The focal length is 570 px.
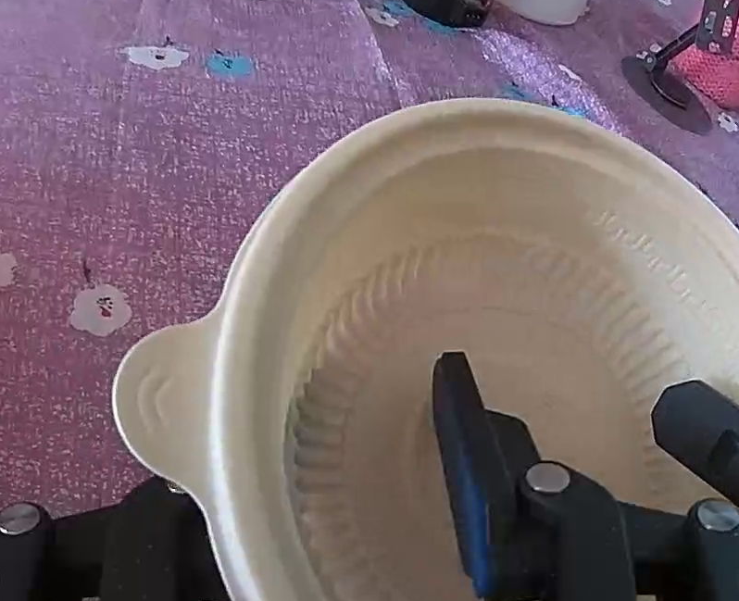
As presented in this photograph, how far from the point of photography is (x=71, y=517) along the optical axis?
0.08 m

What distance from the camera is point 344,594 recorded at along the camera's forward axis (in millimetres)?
106

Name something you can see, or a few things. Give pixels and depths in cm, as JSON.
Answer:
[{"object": "cream bowl", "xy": [518, 338], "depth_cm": 14.6}]

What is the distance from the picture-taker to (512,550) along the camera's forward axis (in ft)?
0.25

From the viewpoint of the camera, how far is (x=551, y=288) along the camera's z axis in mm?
149

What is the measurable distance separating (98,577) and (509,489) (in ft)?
0.21

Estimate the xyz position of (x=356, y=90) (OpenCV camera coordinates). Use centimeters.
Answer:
(-0.5, -9.1, 23.7)

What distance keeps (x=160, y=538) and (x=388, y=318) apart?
72 millimetres

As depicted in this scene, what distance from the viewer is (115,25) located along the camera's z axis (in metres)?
0.22

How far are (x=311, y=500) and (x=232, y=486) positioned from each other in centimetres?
4.4

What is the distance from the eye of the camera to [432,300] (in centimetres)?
13.5

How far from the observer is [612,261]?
0.15 metres

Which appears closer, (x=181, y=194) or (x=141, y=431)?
(x=141, y=431)

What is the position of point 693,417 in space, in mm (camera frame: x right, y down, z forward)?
(76, 30, 118)

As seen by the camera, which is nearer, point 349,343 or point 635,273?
point 349,343

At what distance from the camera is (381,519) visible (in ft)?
0.38

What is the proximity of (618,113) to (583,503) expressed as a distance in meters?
0.29

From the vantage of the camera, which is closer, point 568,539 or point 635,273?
point 568,539
